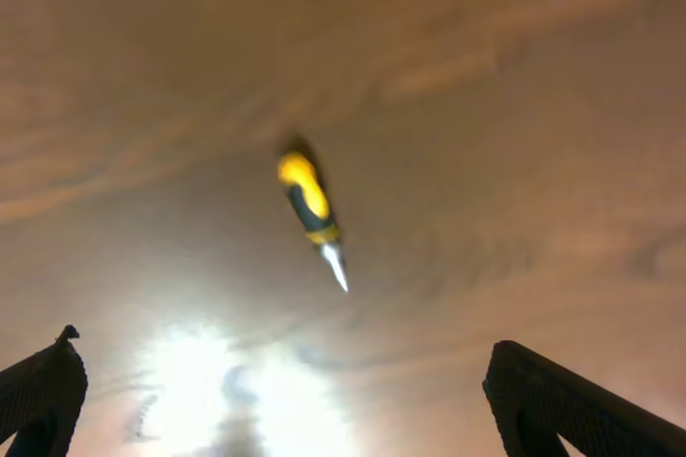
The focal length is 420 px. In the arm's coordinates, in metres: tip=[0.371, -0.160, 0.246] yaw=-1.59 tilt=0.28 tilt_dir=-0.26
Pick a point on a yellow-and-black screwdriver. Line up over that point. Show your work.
Yellow-and-black screwdriver: at (295, 166)
Going straight down, the gripper lands at: (262, 216)
Gap right in the picture ~ 0.025 m
Gap up in the picture ~ 0.041 m
Picture right, in the arm's axes = (cos(yaw), sin(yaw)) = (cos(-1.59), sin(-1.59)) = (-0.019, -1.000)
Picture up, in the arm's axes = (-sin(yaw), cos(yaw)) = (1.000, -0.019)
Move = gap right * picture right + gap up * picture up = 0.025 * (-0.019, -1.000) + 0.041 * (1.000, -0.019) = (0.041, -0.026) m
Goal = tip + move = (0.371, -0.160) + (0.041, -0.026) = (0.412, -0.186) m
Distance to move = sqrt(0.041**2 + (-0.026)**2) = 0.049 m
Lined up to begin with (within 0.02 m)? 0.049 >= 0.02, so no
